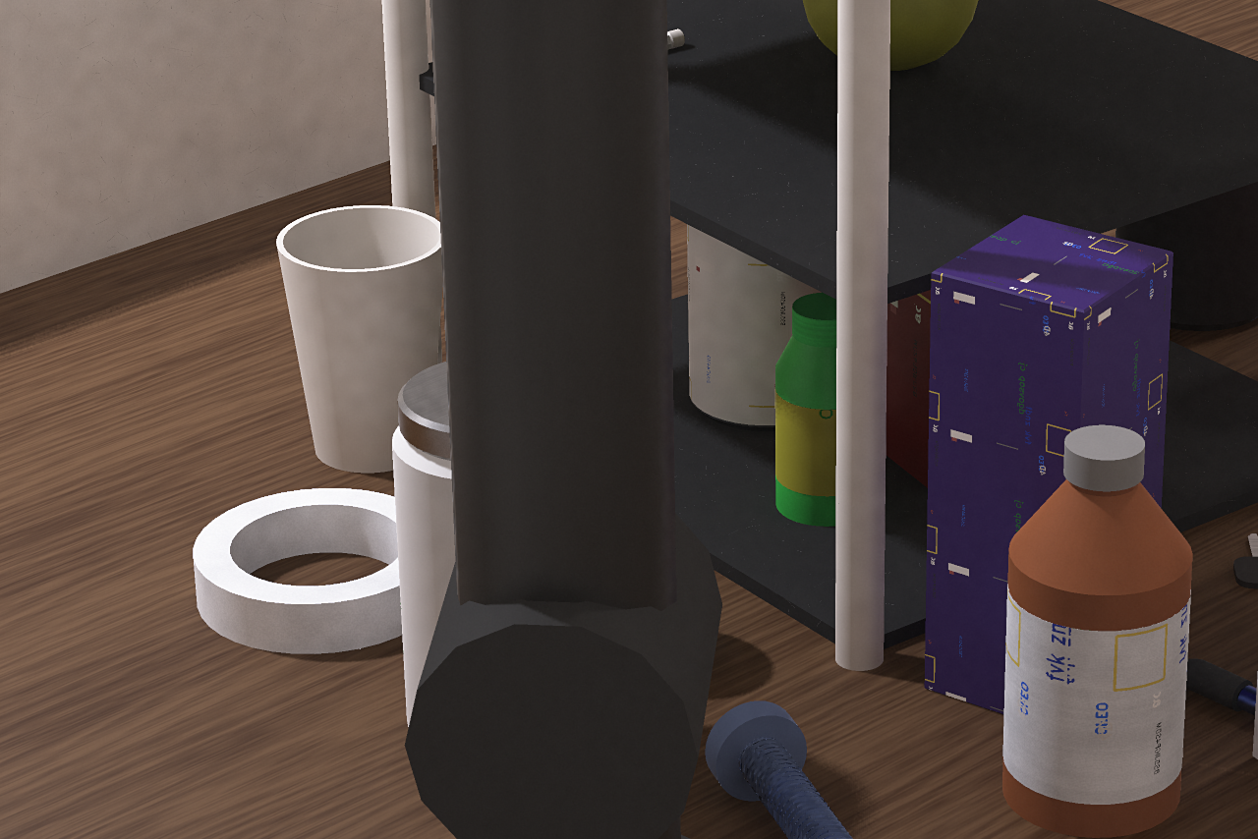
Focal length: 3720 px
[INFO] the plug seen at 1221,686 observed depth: 5.0 ft
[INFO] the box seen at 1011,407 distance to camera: 4.8 ft
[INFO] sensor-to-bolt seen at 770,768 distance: 4.7 ft
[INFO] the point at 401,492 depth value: 4.8 ft
